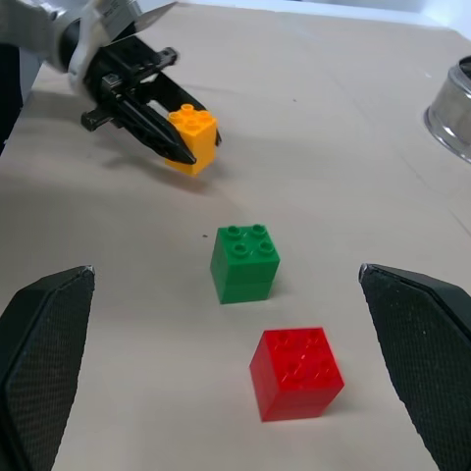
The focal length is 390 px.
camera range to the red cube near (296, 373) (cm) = 17.4
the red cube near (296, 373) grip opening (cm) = 4.3
